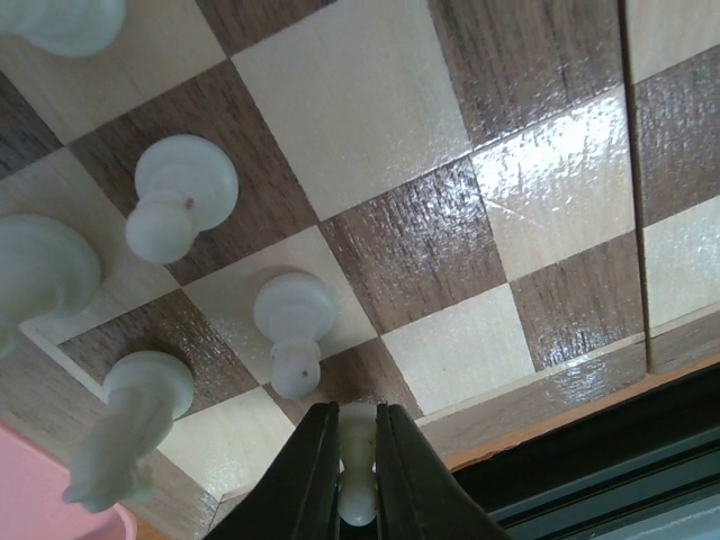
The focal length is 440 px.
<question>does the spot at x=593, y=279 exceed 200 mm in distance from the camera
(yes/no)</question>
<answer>No</answer>
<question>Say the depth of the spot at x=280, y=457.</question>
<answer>68 mm</answer>
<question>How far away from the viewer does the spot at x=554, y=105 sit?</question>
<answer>74 mm</answer>
